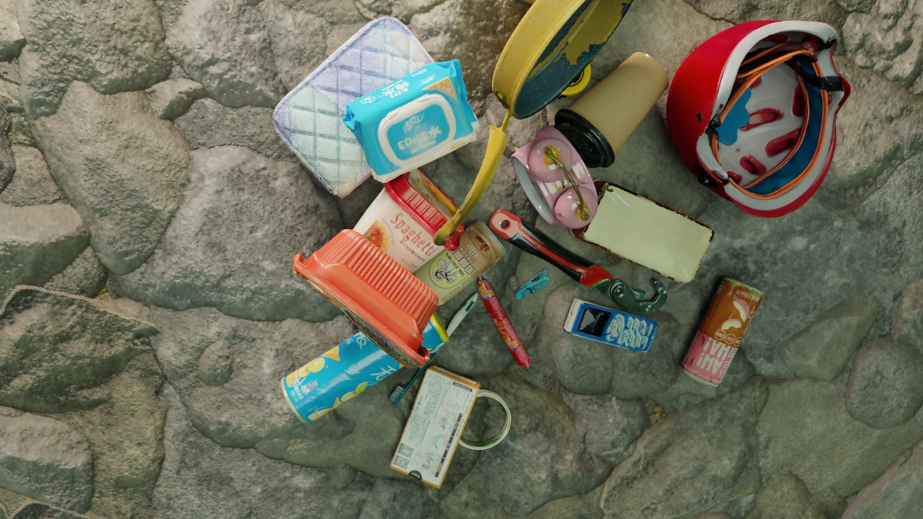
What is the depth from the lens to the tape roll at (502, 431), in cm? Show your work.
Edge pixels: (495, 392), (473, 450)
True span across the line of sight ≈ 8.5 cm
Span in pixels = √((495 - 473)² + (450 - 392)²) = 62 px
Focal length ≈ 660 px
Distance from the camera = focal length · true span / span in pixels = 660 · 8.5 / 62 = 90.5 cm
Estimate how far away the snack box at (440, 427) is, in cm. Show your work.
Edge pixels: (454, 373), (415, 476)
True span across the line of sight ≈ 14.9 cm
Span in pixels = √((454 - 415)² + (476 - 373)²) = 110 px
Distance from the camera = focal length · true span / span in pixels = 660 · 14.9 / 110 = 89.4 cm
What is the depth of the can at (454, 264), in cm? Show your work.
Edge pixels: (430, 288), (494, 234)
True span across the line of sight ≈ 10.7 cm
Span in pixels = √((494 - 430)² + (288 - 234)²) = 84 px
Distance from the camera = focal length · true span / span in pixels = 660 · 10.7 / 84 = 84.1 cm
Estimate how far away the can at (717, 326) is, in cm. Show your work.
Edge pixels: (744, 283), (696, 381)
True span across the line of sight ≈ 15.0 cm
Span in pixels = √((744 - 696)² + (381 - 283)²) = 109 px
Distance from the camera = focal length · true span / span in pixels = 660 · 15.0 / 109 = 90.8 cm
